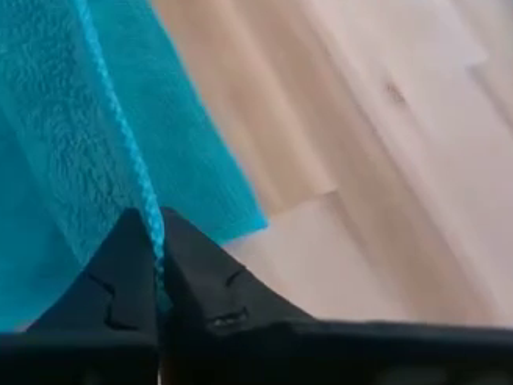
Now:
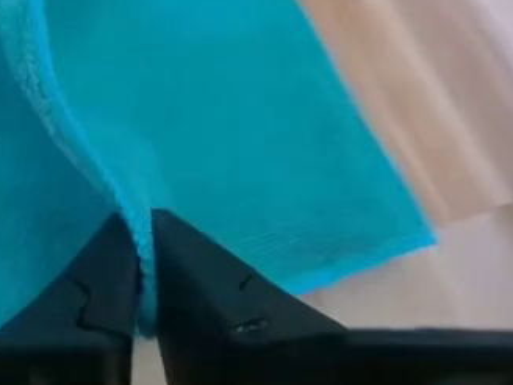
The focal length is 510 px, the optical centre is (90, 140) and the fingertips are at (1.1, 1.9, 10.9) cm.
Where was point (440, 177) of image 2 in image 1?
[273, 167]
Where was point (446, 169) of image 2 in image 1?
[278, 160]
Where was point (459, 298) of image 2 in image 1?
[287, 279]
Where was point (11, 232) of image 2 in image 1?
out of view
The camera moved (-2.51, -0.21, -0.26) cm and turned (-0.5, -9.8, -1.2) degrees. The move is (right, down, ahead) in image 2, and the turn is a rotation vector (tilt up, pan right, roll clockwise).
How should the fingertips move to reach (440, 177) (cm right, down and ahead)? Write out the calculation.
Same point in image 1: (273, 167)
Lens distortion: small
Without the rotation = (273, 167) rotated by (0.5, 9.8, 1.2) degrees = (378, 170)
Parallax in x = 378 − 440 = -62 px
Pixels from centre = 378 − 90 = 288 px
Depth = (focal length × move right − pixels from centre × move ahead) / parallax = (510 × (-2.51) − 288 × (-0.26)) / (-62) = (-1280.1 − (-74.88)) / (-62) = -1205.22 / (-62) = 19.4 cm
Right of the camera ≈ 13.5 cm
Down from the camera ≈ 1.4 cm
Offset = (right, down, depth) − fingertips = (13.5, 1.4, 19.4) − (1.1, 1.9, 10.9) = (12.4, -0.5, 8.5) cm
Between the fingers? no
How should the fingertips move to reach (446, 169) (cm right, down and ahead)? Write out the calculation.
Same point in image 1: (278, 160)
Lens distortion: small
Without the rotation = (278, 160) rotated by (0.5, 9.8, 1.2) degrees = (384, 162)
Parallax in x = 384 − 446 = -62 px
Pixels from centre = 384 − 90 = 294 px
Depth = (focal length × move right − pixels from centre × move ahead) / parallax = (510 × (-2.51) − 294 × (-0.26)) / (-62) = (-1280.1 − (-76.44)) / (-62) = -1203.66 / (-62) = 19.4 cm
Right of the camera ≈ 13.7 cm
Down from the camera ≈ 1.1 cm
Offset = (right, down, depth) − fingertips = (13.7, 1.1, 19.4) − (1.1, 1.9, 10.9) = (12.6, -0.8, 8.5) cm
Between the fingers? no
